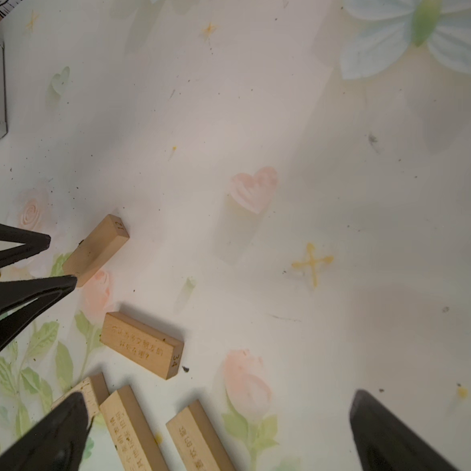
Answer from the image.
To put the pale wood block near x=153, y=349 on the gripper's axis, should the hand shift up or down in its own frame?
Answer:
down
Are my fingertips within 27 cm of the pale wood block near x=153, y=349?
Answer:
yep
